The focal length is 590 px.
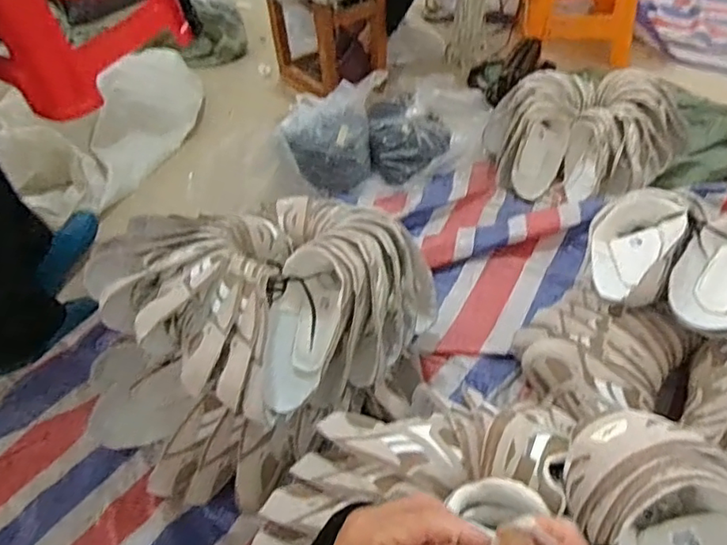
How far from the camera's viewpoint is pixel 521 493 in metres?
0.52

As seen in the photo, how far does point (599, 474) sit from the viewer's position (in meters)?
0.54

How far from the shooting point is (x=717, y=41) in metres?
1.86

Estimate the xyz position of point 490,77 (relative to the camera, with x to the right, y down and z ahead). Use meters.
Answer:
(0.375, -0.575, 1.699)

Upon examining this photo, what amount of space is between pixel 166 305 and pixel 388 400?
36.2 cm

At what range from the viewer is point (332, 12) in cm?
160.3

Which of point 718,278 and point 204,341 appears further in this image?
point 718,278

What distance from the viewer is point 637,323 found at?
0.95 meters

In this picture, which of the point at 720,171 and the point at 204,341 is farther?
the point at 720,171

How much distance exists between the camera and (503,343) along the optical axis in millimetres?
1101

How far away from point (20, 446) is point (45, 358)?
0.16 meters

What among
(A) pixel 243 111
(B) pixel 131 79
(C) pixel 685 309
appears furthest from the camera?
(A) pixel 243 111

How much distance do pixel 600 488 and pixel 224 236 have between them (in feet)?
2.31

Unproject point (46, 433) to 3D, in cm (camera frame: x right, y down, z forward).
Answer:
(-52.4, 26.6, 101.2)

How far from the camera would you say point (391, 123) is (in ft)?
5.00

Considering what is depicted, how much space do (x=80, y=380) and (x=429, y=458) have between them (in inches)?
27.78

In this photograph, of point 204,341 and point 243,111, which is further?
point 243,111

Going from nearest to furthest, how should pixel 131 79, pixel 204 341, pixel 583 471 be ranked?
pixel 583 471 → pixel 204 341 → pixel 131 79

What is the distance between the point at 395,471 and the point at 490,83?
4.327 ft

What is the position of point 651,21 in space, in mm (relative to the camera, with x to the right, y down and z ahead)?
(970, -845, 1908)

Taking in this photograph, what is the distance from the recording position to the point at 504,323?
1143 mm

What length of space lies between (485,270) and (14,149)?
42.38 inches

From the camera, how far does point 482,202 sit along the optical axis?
1.38 metres
